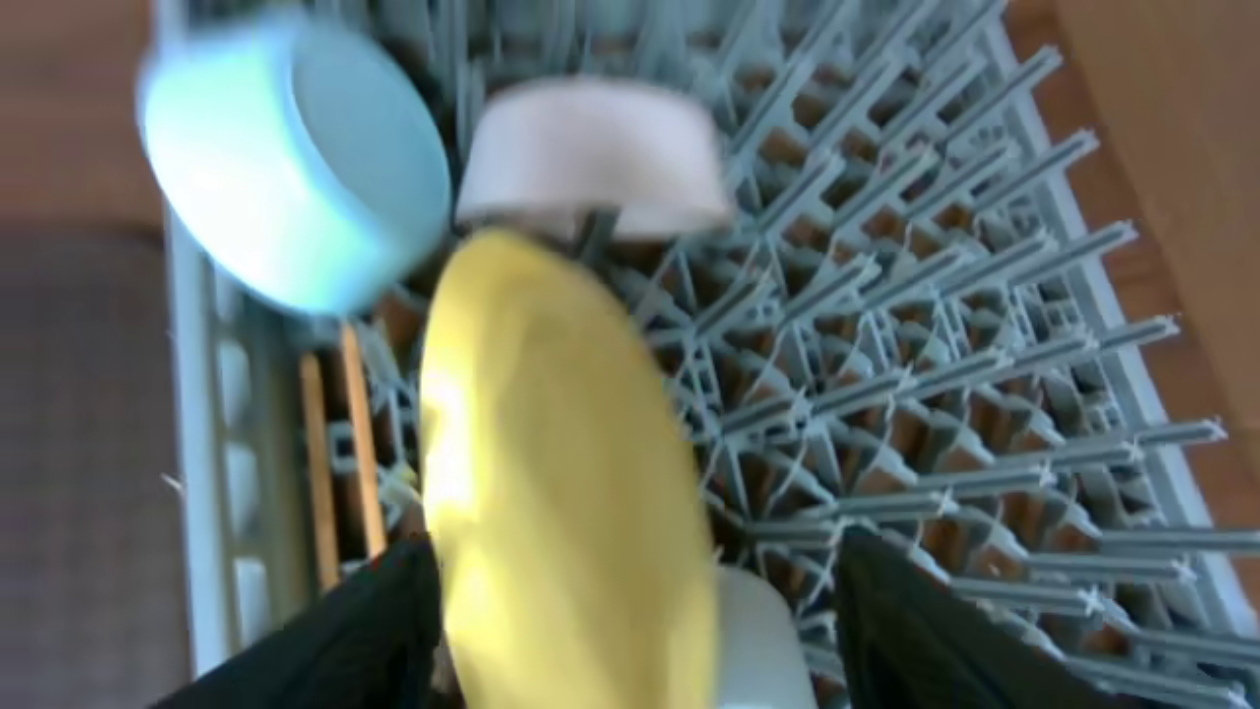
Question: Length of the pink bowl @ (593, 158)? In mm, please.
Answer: 108 millimeters.

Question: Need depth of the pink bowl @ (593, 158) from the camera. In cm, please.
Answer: 25.7 centimeters.

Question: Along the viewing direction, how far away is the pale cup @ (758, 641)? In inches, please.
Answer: 9.6 inches.

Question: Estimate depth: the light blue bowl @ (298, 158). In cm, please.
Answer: 21.1 centimeters.

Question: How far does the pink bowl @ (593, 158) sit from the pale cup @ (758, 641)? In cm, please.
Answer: 20.0 centimeters.

